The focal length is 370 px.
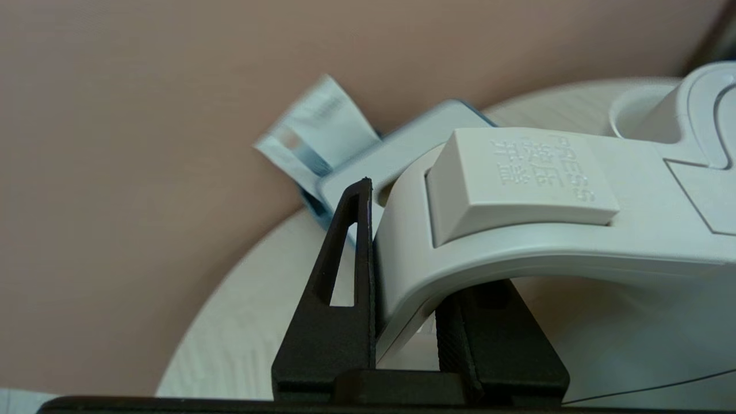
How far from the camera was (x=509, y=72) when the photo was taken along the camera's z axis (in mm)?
481

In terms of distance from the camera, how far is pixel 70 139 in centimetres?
29.8

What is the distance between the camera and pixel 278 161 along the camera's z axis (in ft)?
1.27

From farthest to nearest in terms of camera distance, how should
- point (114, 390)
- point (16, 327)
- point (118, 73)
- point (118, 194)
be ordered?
1. point (114, 390)
2. point (16, 327)
3. point (118, 194)
4. point (118, 73)

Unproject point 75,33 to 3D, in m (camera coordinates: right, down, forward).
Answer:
(-0.200, -0.121, 0.251)

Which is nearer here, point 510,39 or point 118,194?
point 118,194

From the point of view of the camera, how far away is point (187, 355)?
39.2cm

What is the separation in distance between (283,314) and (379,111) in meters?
0.25

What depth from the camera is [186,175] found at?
0.37 metres

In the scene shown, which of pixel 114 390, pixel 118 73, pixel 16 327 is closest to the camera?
pixel 118 73

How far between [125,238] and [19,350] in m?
0.21

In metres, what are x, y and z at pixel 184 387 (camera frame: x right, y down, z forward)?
(-0.187, 0.177, 0.373)

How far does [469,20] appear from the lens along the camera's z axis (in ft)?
1.28

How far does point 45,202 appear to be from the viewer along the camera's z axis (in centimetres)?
32.7

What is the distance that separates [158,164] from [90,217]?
89 mm

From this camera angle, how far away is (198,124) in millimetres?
337

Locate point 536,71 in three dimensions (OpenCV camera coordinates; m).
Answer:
(0.224, -0.190, 0.503)

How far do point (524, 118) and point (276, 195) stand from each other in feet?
1.02

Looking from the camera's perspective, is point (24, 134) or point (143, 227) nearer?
point (24, 134)

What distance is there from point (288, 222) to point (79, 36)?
27.1cm

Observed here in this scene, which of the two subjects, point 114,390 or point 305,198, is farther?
point 114,390

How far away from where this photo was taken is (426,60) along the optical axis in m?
0.40

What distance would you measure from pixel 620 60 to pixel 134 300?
30.30 inches
